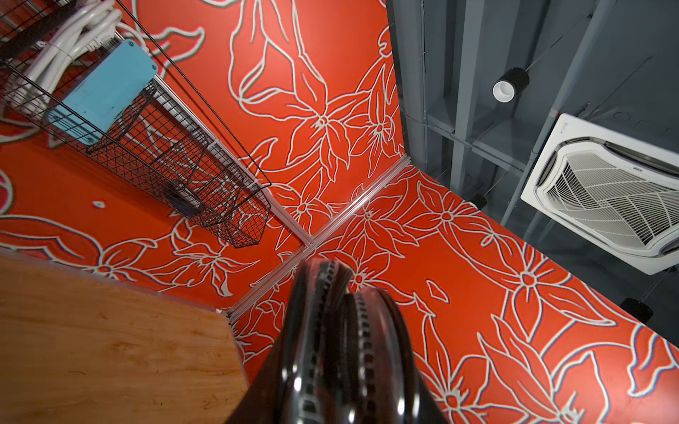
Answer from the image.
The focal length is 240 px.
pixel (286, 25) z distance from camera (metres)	0.50
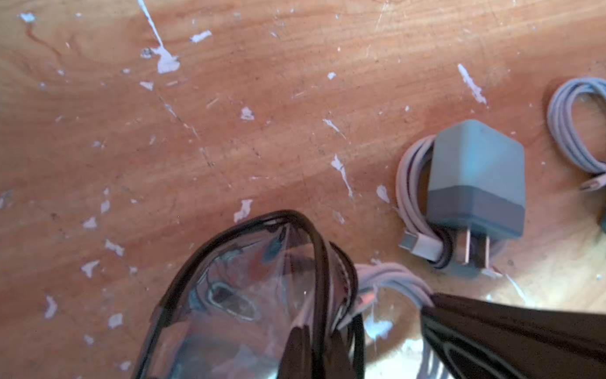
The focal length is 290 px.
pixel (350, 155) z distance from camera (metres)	0.15
